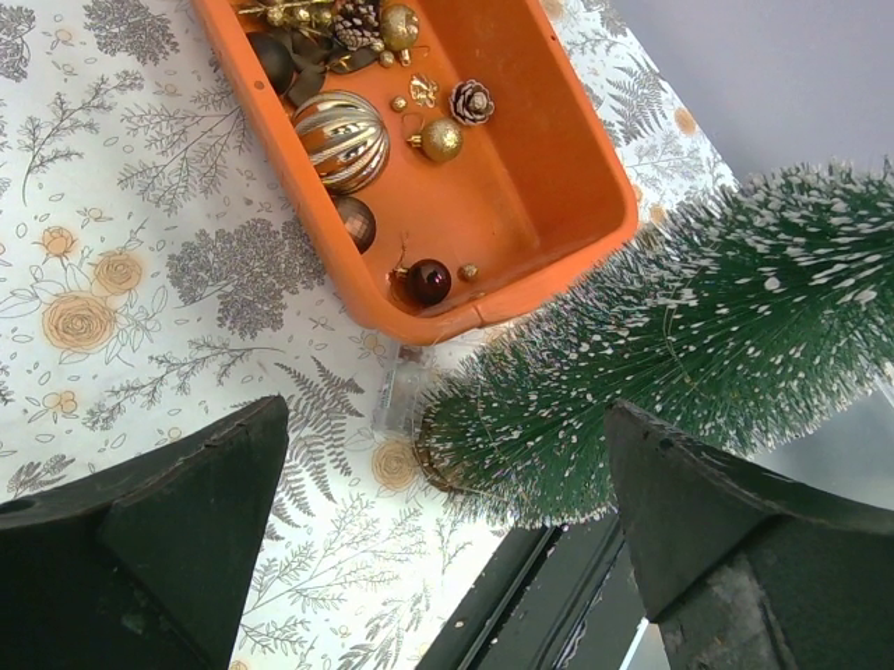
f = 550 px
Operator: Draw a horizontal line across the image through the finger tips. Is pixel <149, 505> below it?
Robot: yep
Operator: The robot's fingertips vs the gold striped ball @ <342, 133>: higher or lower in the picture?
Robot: lower
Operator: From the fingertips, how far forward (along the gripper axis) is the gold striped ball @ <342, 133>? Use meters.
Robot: 0.280 meters
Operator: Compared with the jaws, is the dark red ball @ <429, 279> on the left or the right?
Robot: left
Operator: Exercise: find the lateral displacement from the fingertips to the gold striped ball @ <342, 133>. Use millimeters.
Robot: 76 millimeters to the left
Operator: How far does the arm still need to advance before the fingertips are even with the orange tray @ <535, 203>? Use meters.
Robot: 0.363 meters
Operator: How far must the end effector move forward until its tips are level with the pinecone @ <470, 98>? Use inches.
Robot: 16.4 inches
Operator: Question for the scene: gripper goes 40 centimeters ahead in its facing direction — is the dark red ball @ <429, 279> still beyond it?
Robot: nope
